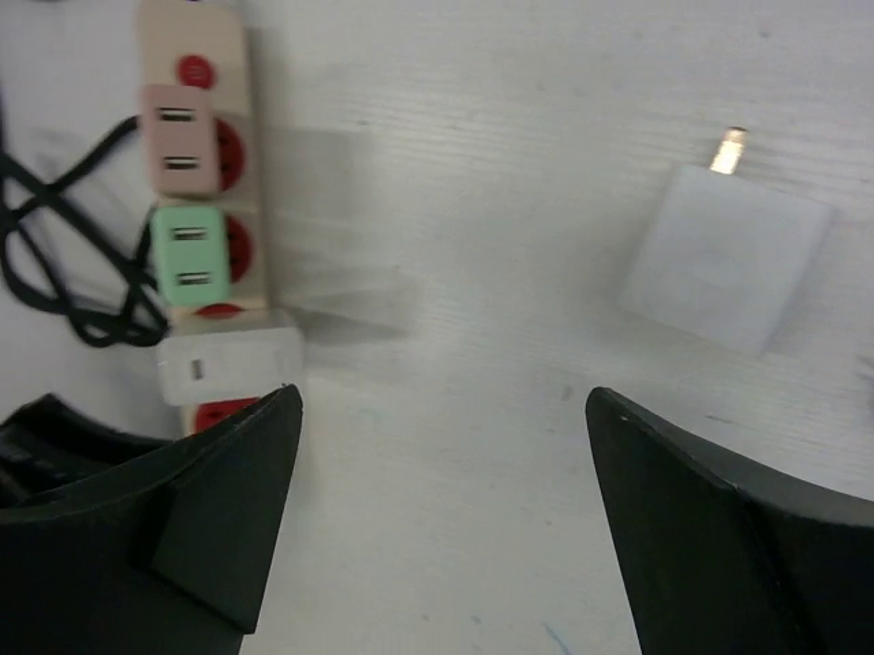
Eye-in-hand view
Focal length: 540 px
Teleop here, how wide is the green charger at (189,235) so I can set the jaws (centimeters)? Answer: 2.8
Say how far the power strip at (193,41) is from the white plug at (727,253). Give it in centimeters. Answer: 24.6
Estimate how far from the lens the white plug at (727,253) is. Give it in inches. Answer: 8.2
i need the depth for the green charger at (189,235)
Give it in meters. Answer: 0.215
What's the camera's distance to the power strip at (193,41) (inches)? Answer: 9.4
